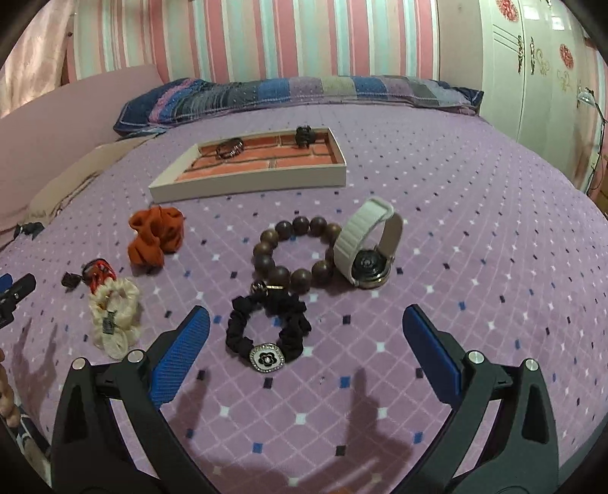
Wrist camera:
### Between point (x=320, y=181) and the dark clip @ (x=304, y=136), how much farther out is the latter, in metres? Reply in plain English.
0.131 metres.

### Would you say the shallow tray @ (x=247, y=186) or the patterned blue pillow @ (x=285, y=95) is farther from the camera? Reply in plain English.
I'd go with the patterned blue pillow.

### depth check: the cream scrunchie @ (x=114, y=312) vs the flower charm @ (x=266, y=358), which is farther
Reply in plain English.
The cream scrunchie is further away.

